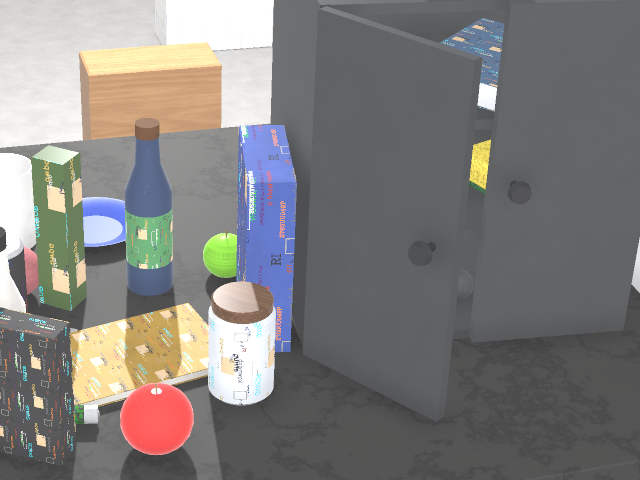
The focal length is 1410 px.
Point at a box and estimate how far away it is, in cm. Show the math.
Position in the image: (59, 227)
Endpoints: (55, 147), (62, 308)
Apparent size = sqrt((62 - 55)^2 + (308 - 147)^2) = 161 px
Actual size: about 21.1 cm
Distance = focal length * actual size / apparent size = 1410 * 21.1 / 161 = 184.8 cm
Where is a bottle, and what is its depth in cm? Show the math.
Position in the image: (148, 216)
Endpoints: (125, 207), (171, 206)
Apparent size = sqrt((171 - 125)^2 + (207 - 206)^2) = 46 px
Actual size: about 5.7 cm
Distance = focal length * actual size / apparent size = 1410 * 5.7 / 46 = 174.7 cm
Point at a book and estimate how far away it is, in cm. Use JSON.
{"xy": [138, 354], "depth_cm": 168.7}
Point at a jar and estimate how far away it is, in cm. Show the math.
Position in the image: (241, 343)
Endpoints: (242, 282), (242, 404)
Apparent size = 404 - 282 = 122 px
Actual size: about 14.0 cm
Distance = focal length * actual size / apparent size = 1410 * 14.0 / 122 = 161.8 cm
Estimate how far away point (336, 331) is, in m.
1.663
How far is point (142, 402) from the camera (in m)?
1.508
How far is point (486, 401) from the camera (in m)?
1.653
